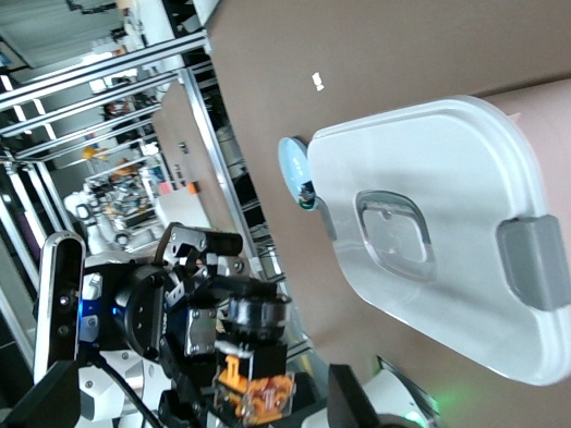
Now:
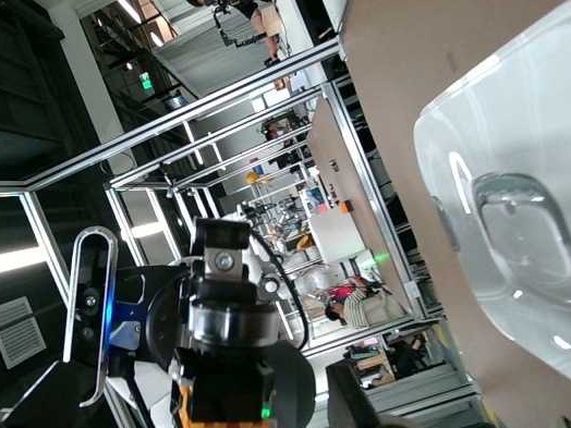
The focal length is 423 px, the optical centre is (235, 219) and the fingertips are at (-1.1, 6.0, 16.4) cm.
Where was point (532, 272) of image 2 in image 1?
[395, 258]
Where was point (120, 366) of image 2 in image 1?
[87, 357]
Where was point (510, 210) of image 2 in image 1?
[386, 216]
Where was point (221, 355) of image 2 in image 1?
[262, 333]
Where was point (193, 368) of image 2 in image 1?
[249, 344]
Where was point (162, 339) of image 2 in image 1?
[140, 328]
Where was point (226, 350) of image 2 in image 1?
[263, 329]
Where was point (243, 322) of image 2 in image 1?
[269, 310]
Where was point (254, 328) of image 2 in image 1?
[277, 313]
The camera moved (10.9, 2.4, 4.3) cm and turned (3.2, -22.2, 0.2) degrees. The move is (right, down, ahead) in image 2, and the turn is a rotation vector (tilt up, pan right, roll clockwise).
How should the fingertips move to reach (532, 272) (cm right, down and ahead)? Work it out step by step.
Same point in image 1: (395, 258)
Lens distortion: small
Without the rotation = (395, 258) rotated by (-3.2, 22.2, -0.2) degrees = (631, 296)
Shift in x = 631 - 532 = 99 px
Pixels from centre = 631 - 235 = 396 px
Depth = (focal length · move right - pixels from centre · move ahead) / shift = (423 · 10.9 - 396 · 4.3) / 99 = (4610.7 - 1702.8) / 99 = 2907.9 / 99 = 29.4 cm
Right of the camera ≈ 20.9 cm
Down from the camera ≈ 3.8 cm
Offset = (right, down, depth) - fingertips = (20.9, 3.8, 29.4) - (-1.1, 6.0, 16.4) = (22.0, -2.2, 13.0) cm
Is that point where the fingertips would close? no
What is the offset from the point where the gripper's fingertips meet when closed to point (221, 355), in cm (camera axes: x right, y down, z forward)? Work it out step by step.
Same point in image 1: (262, 333)
Lens distortion: small
Without the rotation = (262, 333) rotated by (-3.2, 22.2, -0.2) degrees = (443, 373)
Shift in x = 443 - 221 = 222 px
Pixels from centre = 443 - 235 = 208 px
Depth = (focal length · move right - pixels from centre · move ahead) / shift = (423 · 10.9 - 208 · 4.3) / 222 = (4610.7 - 894.4) / 222 = 3716.3 / 222 = 16.7 cm
Right of the camera = (x - centre x) · depth / focal length = (221 - 235) · 16.7 / 423 = -0.6 cm
Down from the camera = (y - centre y) · depth / focal length = (355 - 219) · 16.7 / 423 = 5.4 cm
Offset = (right, down, depth) - fingertips = (-0.6, 5.4, 16.7) - (-1.1, 6.0, 16.4) = (0.5, -0.6, 0.3) cm
Is that point where the fingertips would close? yes
